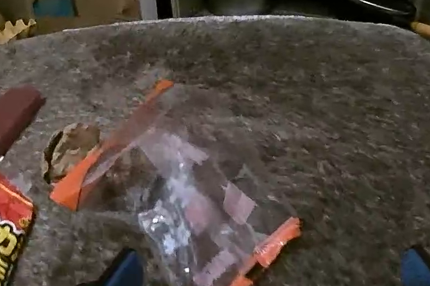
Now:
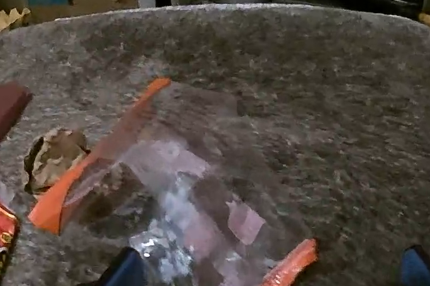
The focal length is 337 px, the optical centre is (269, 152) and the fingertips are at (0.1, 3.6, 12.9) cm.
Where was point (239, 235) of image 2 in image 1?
[233, 215]
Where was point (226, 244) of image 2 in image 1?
[222, 220]
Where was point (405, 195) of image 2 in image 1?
[382, 182]
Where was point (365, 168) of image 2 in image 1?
[347, 159]
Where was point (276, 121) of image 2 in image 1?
[268, 120]
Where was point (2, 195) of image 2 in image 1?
[20, 185]
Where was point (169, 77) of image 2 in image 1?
[172, 81]
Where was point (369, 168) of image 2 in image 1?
[350, 159]
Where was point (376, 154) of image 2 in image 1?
[357, 147]
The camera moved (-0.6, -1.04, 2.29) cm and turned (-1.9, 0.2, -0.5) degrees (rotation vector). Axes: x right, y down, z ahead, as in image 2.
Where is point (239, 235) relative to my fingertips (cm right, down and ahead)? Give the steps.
Same point in image 1: (233, 215)
Lens distortion: small
Corrected for the turn = (233, 215) rotated by (1.9, -0.2, 0.5) degrees = (232, 203)
Parallax in y = 203 − 235 = -32 px
Pixels from centre = 203 − 152 = 51 px
Depth = (focal length × move down − pixels from centre × move ahead) / parallax = (337 × (-1.04) − 51 × 2.29) / (-32) = (-350.48 − 116.79) / (-32) = -467.27 / (-32) = 14.6 cm
Right of the camera = (x − centre x) × depth / focal length = (239 − 269) × 14.6 / 337 = -1.3 cm
Down from the camera = (y − centre y) × depth / focal length = (235 − 152) × 14.6 / 337 = 3.6 cm
From the fingertips = (right, down, depth) − fingertips = (-1.3, 3.6, 14.6) − (0.1, 3.6, 12.9) = (-1.4, 0.0, 1.7) cm
Between the fingers? no
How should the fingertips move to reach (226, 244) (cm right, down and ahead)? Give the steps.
Same point in image 1: (222, 220)
Lens distortion: small
Corrected for the turn = (222, 220) rotated by (1.9, -0.2, 0.5) degrees = (221, 208)
Parallax in y = 208 − 244 = -36 px
Pixels from centre = 208 − 152 = 56 px
Depth = (focal length × move down − pixels from centre × move ahead) / parallax = (337 × (-1.04) − 56 × 2.29) / (-36) = (-350.48 − 128.24) / (-36) = -478.72 / (-36) = 13.3 cm
Right of the camera = (x − centre x) × depth / focal length = (226 − 269) × 13.3 / 337 = -1.7 cm
Down from the camera = (y − centre y) × depth / focal length = (244 − 152) × 13.3 / 337 = 3.6 cm
From the fingertips = (right, down, depth) − fingertips = (-1.7, 3.6, 13.3) − (0.1, 3.6, 12.9) = (-1.8, 0.0, 0.4) cm
Between the fingers? yes
